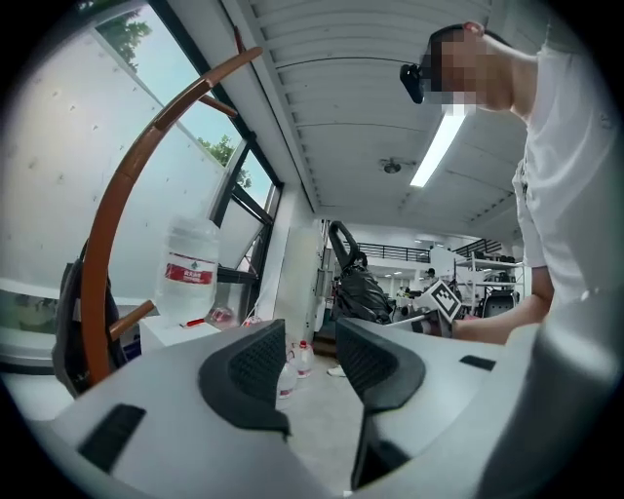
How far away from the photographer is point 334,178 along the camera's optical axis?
2387 mm

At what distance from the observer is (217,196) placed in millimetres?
1120

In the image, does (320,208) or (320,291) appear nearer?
(320,291)

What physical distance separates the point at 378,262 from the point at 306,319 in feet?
12.44

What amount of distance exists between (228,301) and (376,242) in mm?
4685

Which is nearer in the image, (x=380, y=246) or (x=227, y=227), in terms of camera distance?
(x=227, y=227)

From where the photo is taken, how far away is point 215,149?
3.407 feet

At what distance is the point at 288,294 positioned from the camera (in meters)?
1.78

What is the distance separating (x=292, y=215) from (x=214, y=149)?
1274 millimetres

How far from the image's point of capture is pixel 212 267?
0.56m

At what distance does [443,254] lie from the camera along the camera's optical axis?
167.23 inches

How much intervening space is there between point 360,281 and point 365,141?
6.625 feet

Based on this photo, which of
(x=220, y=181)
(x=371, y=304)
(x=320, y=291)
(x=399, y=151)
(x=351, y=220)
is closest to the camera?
(x=371, y=304)

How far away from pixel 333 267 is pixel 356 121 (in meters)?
2.19

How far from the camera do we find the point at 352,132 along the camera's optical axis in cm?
147.1

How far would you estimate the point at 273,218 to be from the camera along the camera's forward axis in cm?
206.7

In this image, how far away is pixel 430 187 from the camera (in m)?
1.98

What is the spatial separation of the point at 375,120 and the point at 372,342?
2.01 m

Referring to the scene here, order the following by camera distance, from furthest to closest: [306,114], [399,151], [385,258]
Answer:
1. [385,258]
2. [399,151]
3. [306,114]

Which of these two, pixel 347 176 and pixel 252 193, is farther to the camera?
pixel 347 176

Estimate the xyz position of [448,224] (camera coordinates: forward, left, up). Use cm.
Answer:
(266.3, -311.0, 55.5)

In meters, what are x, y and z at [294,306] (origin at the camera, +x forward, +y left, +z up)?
(1.736, 0.232, -0.715)

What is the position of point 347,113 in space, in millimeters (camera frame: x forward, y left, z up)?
(1251, -369, 1481)
